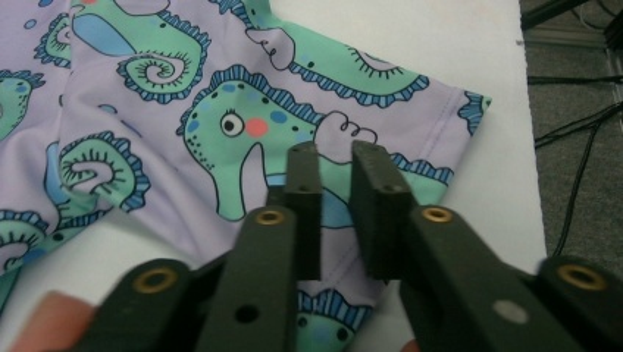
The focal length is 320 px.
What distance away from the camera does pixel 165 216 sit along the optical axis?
0.100 m

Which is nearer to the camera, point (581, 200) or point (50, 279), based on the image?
point (50, 279)

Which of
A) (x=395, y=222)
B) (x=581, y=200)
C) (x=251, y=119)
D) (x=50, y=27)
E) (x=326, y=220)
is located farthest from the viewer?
(x=581, y=200)

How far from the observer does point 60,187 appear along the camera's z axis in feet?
0.341

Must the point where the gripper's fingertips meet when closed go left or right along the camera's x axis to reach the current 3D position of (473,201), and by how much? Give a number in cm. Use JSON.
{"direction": "right", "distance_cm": 4.4}

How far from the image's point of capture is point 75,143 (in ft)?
0.350

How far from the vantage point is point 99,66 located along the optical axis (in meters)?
0.129

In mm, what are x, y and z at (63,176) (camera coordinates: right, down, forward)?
(-80, 0, 103)

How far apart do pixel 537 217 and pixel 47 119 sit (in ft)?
0.583

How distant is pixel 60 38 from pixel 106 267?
0.116 m

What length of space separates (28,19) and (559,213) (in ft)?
3.293

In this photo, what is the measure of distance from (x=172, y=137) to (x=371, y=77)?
0.261 feet

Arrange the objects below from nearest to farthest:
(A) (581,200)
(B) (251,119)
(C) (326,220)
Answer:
(C) (326,220)
(B) (251,119)
(A) (581,200)

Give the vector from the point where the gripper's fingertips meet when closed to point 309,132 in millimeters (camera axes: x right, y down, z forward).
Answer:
(-9, -22, 1)

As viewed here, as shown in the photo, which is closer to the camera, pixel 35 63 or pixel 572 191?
pixel 35 63

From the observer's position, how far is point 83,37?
0.468 feet

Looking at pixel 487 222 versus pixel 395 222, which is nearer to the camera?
pixel 395 222

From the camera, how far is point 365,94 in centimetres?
12.7

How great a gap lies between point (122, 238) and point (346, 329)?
3.04 inches

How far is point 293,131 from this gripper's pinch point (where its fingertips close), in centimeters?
2.7

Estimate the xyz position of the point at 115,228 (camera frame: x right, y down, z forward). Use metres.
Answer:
(-0.065, 0.017, 0.106)

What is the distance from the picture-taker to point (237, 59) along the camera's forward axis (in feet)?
0.447

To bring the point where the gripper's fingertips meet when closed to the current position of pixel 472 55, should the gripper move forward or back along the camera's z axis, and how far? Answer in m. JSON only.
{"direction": "forward", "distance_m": 0.022}

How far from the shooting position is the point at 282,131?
0.377 feet

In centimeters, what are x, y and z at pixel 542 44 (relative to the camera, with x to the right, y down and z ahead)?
(74.8, -42.4, 102.2)

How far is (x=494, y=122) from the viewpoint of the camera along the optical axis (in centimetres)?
11.7

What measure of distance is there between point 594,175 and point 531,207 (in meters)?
0.989
